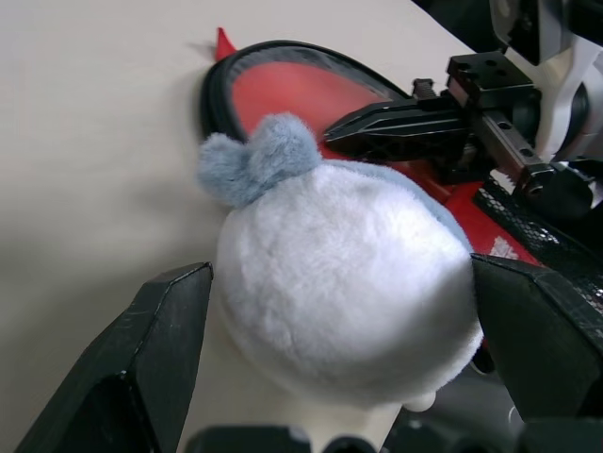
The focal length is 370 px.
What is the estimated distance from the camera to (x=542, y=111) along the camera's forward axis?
17.9 cm

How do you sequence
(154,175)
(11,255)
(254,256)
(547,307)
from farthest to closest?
(154,175) → (11,255) → (254,256) → (547,307)

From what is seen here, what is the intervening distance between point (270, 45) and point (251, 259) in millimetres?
201

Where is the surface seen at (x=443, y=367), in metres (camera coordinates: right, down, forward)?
(0.036, 0.035, 0.092)

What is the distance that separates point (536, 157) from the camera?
157 mm

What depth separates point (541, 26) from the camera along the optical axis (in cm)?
15.0

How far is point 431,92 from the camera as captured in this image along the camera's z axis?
0.205 metres

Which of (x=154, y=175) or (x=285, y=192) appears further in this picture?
(x=154, y=175)

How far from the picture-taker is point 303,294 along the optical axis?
0.281 feet

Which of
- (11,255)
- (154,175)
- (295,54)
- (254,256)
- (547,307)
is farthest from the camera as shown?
(295,54)

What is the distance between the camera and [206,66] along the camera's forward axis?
232 mm

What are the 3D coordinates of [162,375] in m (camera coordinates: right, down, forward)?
(-0.026, 0.028, 0.069)

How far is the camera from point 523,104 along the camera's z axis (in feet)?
0.577

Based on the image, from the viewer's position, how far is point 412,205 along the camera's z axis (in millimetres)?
93

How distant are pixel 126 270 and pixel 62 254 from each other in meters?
0.022

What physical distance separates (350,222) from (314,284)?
18 mm

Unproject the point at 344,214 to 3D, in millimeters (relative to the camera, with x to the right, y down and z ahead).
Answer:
(11, -3, 91)

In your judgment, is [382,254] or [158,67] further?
[158,67]

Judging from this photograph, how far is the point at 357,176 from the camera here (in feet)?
0.320

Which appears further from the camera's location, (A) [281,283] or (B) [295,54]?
(B) [295,54]

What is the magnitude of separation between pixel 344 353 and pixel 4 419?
93 mm

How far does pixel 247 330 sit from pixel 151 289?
0.026m

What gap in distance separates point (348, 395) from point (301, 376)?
1.3 centimetres
